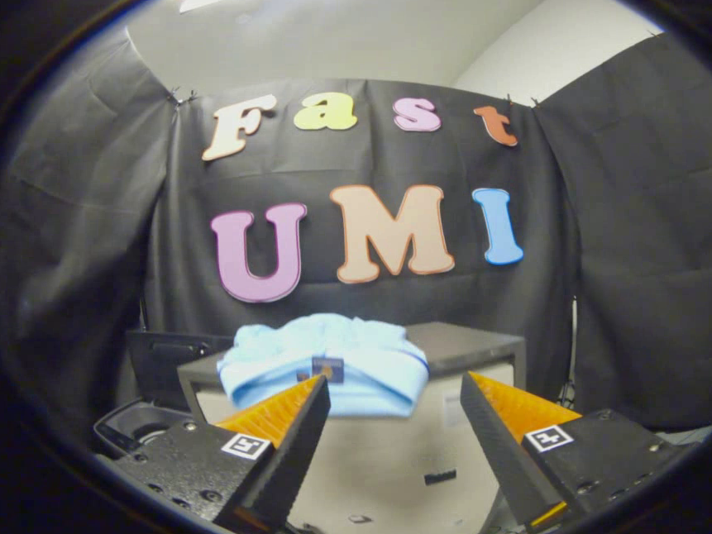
Find the clothes. Give the pixel, then the depth in centimeters.
(325, 363), 18.9 centimetres

From where this photo was taken, how far away is point (381, 98)?
Roughly 66.7 centimetres.

